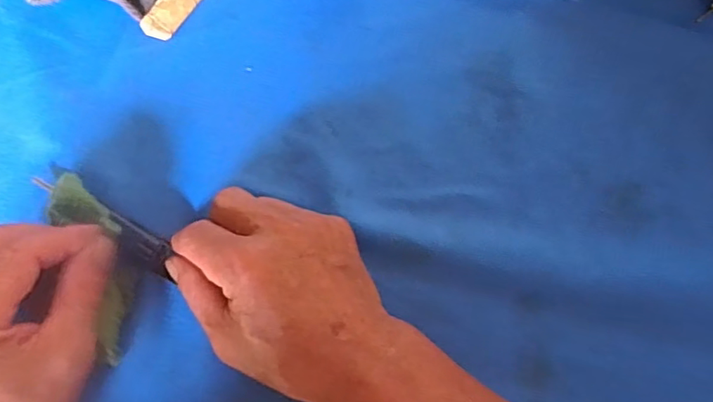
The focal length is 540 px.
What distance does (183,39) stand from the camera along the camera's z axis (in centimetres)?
37.4

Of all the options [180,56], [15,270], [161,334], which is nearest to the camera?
[15,270]

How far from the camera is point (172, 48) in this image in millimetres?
372

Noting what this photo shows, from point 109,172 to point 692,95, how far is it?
15.63 inches

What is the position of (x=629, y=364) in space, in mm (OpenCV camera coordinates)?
(163, 96, 330)

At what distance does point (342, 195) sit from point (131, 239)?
127 mm

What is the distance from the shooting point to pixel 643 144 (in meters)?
0.36

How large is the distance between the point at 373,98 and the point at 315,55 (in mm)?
53

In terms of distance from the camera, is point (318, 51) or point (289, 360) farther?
point (318, 51)

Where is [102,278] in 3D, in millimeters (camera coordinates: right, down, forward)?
(-142, 42, 312)

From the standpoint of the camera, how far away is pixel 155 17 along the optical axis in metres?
0.37

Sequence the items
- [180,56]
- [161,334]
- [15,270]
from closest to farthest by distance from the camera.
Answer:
[15,270], [161,334], [180,56]

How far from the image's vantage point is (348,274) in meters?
0.30

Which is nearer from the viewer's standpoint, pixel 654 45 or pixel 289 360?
pixel 289 360

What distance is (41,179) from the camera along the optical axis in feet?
1.15

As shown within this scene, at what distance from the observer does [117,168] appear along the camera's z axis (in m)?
0.35

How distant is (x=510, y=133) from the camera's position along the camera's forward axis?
0.36 m

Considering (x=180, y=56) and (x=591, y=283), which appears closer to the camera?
(x=591, y=283)

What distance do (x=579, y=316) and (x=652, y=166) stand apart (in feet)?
0.38

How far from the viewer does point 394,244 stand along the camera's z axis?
0.34 metres

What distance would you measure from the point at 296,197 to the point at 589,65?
0.22m

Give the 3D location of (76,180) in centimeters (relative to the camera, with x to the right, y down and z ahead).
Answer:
(-17.4, -1.4, 34.3)

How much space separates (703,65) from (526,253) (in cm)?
19.2
